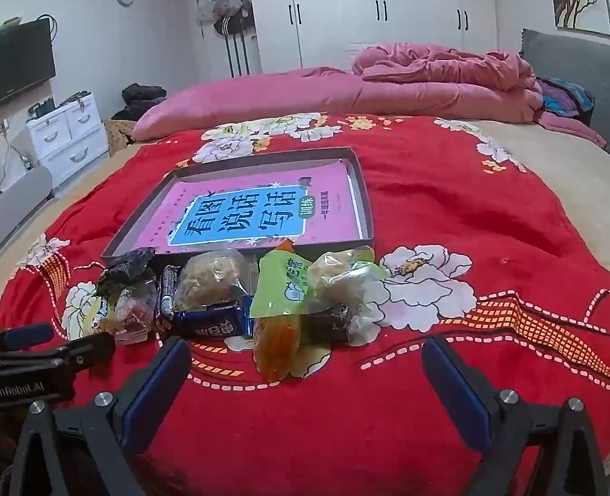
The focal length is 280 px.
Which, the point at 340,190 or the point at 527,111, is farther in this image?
the point at 527,111

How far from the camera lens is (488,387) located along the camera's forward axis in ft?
0.22

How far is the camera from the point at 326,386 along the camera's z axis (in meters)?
0.16

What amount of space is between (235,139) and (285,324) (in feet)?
1.61

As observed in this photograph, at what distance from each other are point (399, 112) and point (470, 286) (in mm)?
651

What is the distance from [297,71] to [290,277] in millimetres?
983

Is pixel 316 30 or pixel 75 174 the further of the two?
pixel 316 30

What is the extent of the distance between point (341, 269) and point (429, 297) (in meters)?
0.08

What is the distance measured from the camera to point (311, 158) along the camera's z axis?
412 mm

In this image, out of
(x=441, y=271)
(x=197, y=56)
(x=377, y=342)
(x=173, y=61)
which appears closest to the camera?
(x=377, y=342)

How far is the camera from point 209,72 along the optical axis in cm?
285.6

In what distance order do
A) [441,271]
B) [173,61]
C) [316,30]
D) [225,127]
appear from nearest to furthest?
[441,271]
[225,127]
[316,30]
[173,61]

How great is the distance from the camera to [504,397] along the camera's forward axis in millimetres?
59

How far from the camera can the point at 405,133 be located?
48.0 centimetres

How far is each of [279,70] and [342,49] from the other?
0.64 metres

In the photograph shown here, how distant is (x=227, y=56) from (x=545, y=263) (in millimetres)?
3643

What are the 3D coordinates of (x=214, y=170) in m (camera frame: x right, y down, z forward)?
(-0.150, -0.128, 0.431)

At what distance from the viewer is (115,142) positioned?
140.0 cm

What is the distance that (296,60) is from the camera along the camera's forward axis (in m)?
2.23

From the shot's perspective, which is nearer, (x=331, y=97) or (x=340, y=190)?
(x=340, y=190)

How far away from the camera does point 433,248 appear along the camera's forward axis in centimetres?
23.8

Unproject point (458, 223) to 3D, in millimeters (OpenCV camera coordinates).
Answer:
(178, -30, 286)

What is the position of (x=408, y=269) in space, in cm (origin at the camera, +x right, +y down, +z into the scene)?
(8.5, 1.7, 21.7)
